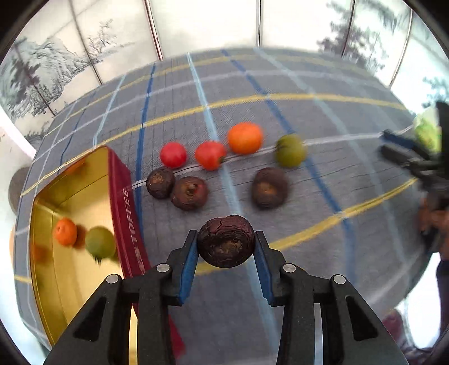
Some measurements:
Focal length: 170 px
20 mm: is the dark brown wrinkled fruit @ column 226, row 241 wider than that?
Yes.
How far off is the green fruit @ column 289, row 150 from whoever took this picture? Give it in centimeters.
16.9 cm.
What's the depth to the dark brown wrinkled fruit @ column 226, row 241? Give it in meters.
0.102 m.
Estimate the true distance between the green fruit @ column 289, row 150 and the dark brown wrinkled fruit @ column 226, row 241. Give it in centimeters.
11.9 cm.
